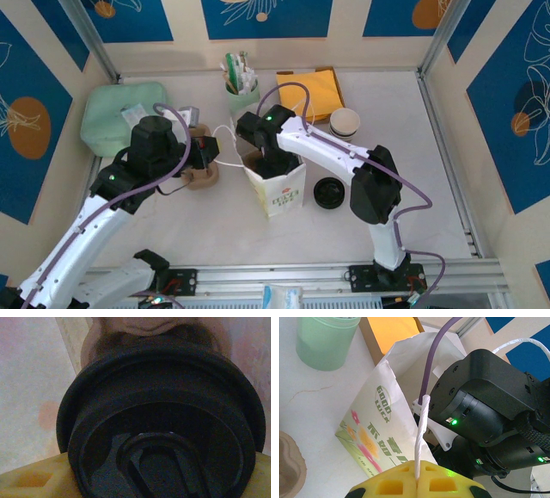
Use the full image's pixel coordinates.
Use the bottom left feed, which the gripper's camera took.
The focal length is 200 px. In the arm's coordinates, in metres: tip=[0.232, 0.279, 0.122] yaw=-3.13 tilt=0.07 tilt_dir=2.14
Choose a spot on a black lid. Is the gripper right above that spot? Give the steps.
Black lid: at (161, 413)
Spot straight below the gripper: (163, 460)
Error right in the picture ≈ -0.002 m
Error up in the picture ≈ 0.032 m
Picture right, in the arm's axes = (cos(yaw), sin(yaw)) = (cos(-3.13), sin(-3.13)) = (-1.000, -0.012)
Picture up, in the arm's axes = (-sin(yaw), cos(yaw)) = (0.012, -1.000)
Move = error right × picture right + error up × picture up = -0.002 × (-1.000, -0.012) + 0.032 × (0.012, -1.000) = (0.002, -0.032) m
Target = tip + move = (0.232, 0.279) + (0.002, -0.032) = (0.234, 0.247) m
Length of the move = √(0.002² + (-0.032)²) = 0.032 m
Lined up (within 0.02 m)? 0.032 ≥ 0.02, so no
